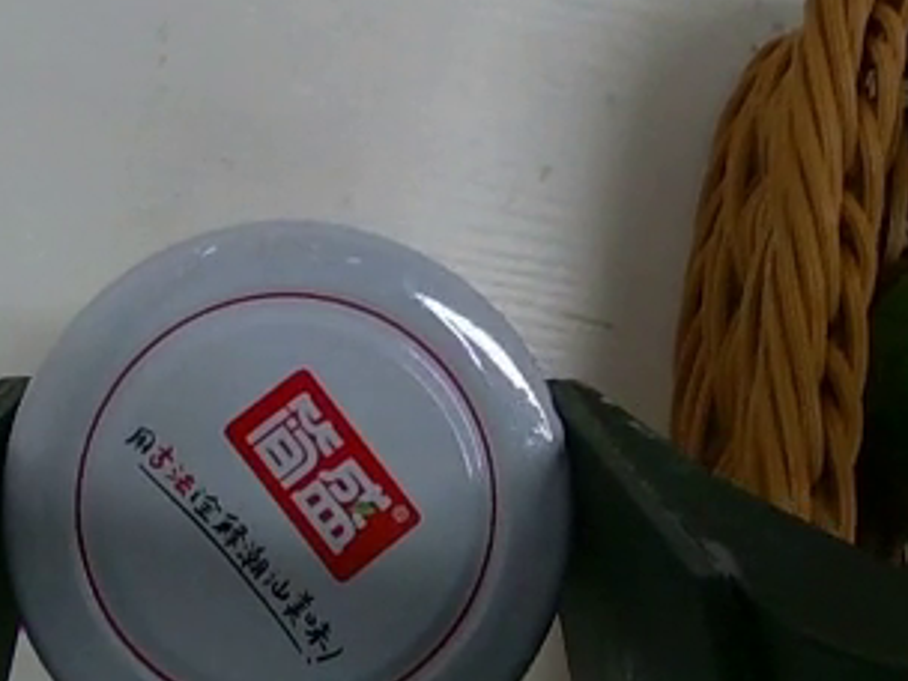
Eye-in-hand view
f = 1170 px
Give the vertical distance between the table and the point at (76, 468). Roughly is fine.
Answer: 0.10 m
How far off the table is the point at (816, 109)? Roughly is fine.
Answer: 0.06 m
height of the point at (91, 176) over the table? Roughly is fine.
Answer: 0.00 m
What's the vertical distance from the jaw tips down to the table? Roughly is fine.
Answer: 0.07 m
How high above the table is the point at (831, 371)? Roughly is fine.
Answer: 0.06 m
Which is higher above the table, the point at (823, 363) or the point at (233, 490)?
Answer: the point at (233, 490)
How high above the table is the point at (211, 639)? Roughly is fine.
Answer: 0.10 m
